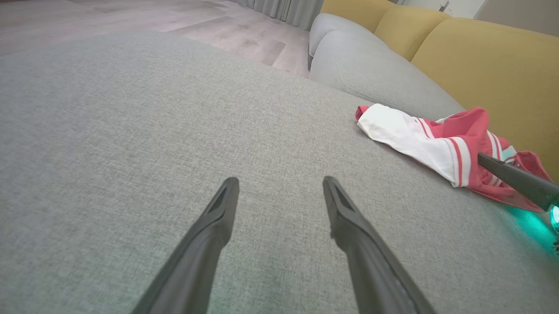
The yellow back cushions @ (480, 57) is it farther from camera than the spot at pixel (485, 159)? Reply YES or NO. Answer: YES
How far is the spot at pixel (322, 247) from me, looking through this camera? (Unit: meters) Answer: The z-distance from the camera to the spot at pixel (322, 247) is 0.141 meters.
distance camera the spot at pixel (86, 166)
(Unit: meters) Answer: Seen from the camera, the spot at pixel (86, 166) lies at a depth of 0.134 meters.
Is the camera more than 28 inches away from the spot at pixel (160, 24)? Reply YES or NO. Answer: YES
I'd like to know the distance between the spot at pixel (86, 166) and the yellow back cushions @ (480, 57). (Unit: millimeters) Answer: From the spot at pixel (86, 166) to the yellow back cushions @ (480, 57) it is 1300 millimeters.
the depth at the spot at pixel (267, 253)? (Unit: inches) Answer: The depth of the spot at pixel (267, 253) is 5.1 inches.
